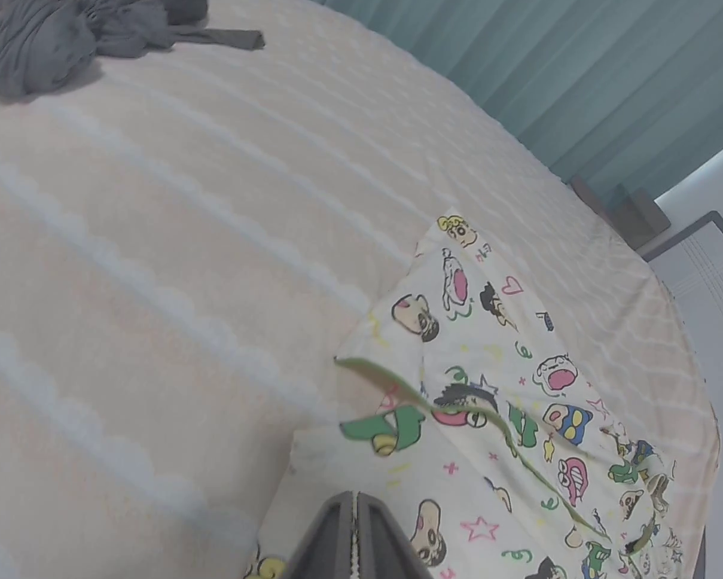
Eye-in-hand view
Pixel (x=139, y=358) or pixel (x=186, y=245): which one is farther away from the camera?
pixel (x=186, y=245)

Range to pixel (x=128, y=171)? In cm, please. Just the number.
18.3

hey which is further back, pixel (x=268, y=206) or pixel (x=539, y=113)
pixel (x=539, y=113)

